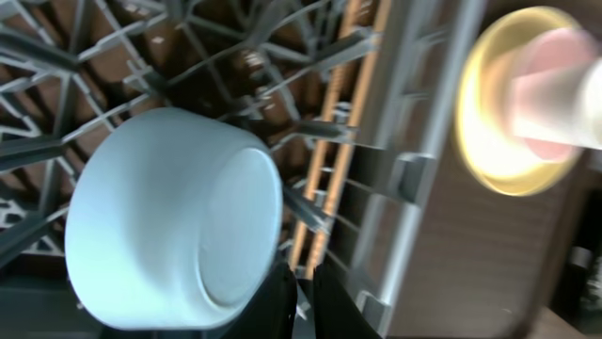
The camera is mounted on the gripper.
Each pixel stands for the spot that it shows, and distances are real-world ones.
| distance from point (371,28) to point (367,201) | 0.139 m |
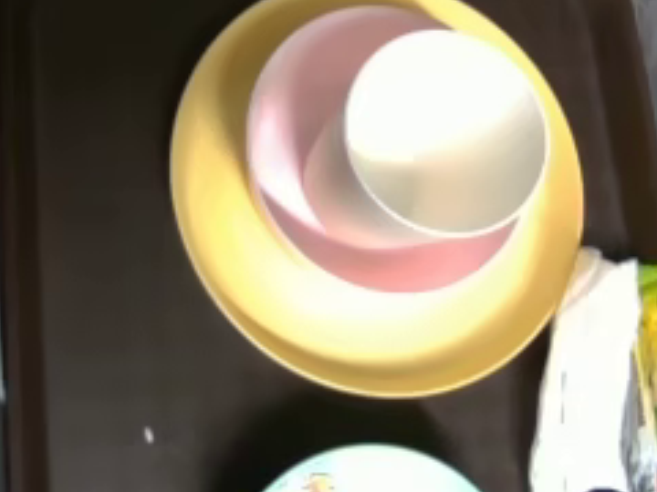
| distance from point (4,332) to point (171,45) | 0.144 m |
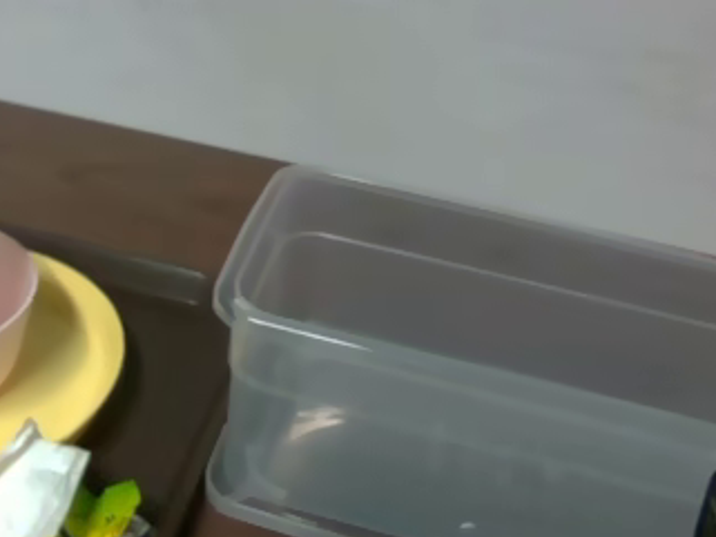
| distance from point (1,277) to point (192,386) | 0.101 m |
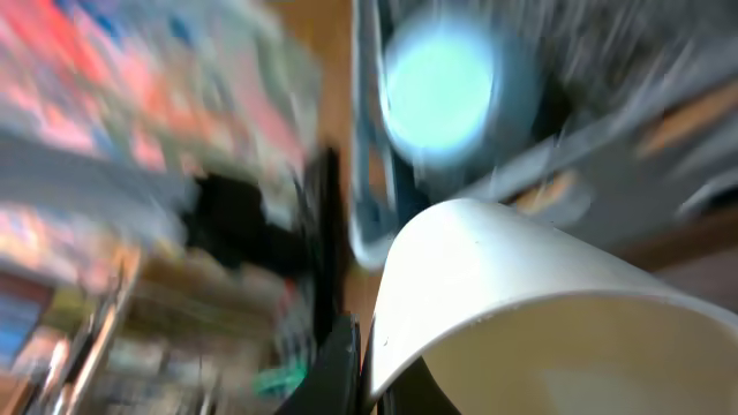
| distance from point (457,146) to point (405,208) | 0.082 m |
